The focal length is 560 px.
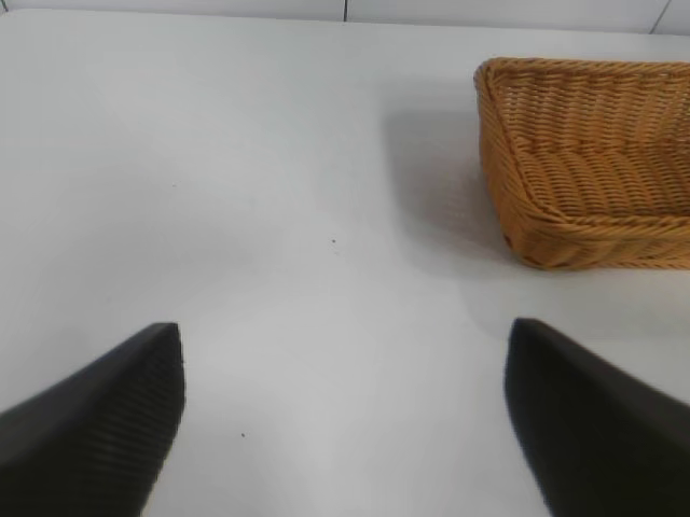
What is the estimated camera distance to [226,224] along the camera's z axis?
0.457 m

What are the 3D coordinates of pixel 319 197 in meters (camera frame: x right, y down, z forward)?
(-0.028, -0.040, 0.485)

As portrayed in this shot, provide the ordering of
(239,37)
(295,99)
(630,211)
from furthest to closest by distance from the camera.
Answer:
1. (239,37)
2. (295,99)
3. (630,211)

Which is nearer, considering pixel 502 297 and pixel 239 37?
pixel 502 297

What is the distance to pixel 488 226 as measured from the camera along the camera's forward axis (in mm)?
480

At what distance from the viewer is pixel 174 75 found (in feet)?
1.879

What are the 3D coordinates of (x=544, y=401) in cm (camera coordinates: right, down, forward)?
(3.6, 3.0, 10.5)

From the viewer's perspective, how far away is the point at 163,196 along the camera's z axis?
47.0 cm

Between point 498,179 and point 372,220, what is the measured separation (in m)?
0.109

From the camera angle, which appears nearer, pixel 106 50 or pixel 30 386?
pixel 30 386

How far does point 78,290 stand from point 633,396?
403 mm

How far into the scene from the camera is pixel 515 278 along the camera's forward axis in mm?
448

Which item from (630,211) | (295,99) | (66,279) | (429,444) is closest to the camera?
(429,444)

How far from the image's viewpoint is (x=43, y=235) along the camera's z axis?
0.435m

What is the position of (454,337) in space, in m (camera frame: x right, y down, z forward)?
(0.076, 0.069, 0.410)

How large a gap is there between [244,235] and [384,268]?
0.117m

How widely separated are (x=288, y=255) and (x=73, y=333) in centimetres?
16.1

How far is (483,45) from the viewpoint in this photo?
0.660 meters

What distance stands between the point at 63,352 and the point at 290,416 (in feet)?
0.524

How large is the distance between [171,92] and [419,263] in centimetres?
30.7

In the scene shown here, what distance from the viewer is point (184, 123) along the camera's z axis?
530mm

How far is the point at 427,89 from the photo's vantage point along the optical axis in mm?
596

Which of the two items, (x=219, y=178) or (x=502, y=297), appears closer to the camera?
(x=502, y=297)
